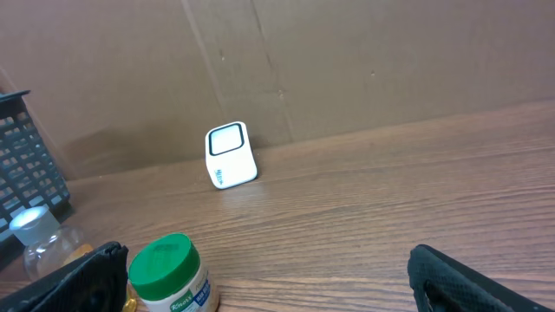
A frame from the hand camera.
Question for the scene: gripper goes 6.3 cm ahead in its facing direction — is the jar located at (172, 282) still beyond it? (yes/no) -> yes
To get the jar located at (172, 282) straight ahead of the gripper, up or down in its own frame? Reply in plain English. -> To aim directly at the jar located at (172, 282), the end effector must shift, in its own frame, down.
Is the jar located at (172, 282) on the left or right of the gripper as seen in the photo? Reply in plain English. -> Compared with the jaws, the jar located at (172, 282) is off to the left.
